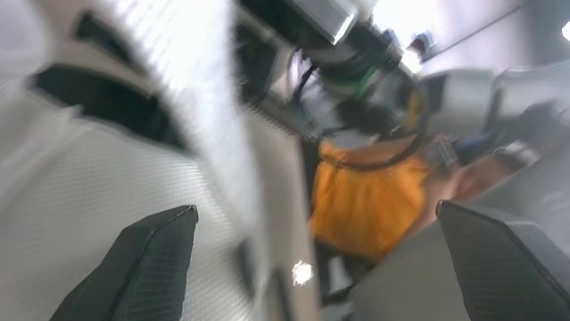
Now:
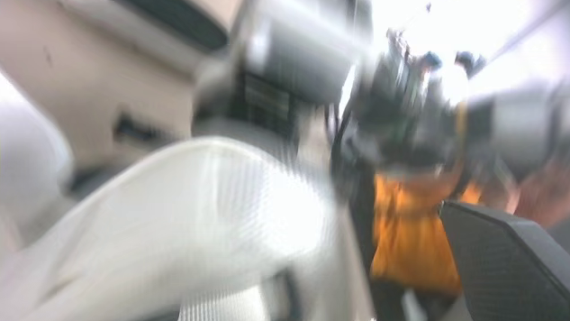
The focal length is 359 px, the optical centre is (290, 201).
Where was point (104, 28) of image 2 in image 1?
out of view
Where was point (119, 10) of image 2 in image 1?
out of view
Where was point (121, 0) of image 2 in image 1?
out of view
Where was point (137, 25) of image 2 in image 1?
out of view
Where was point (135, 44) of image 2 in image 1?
out of view
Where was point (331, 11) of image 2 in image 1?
out of view
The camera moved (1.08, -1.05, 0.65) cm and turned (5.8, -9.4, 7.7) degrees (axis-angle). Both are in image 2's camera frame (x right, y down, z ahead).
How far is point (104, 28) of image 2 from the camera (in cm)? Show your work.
In image 1: out of view, so can't triangulate
Depth by eye ≈ 26.5 cm
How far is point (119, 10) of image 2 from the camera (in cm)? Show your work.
In image 1: out of view, so can't triangulate
Depth by eye ≈ 26.1 cm
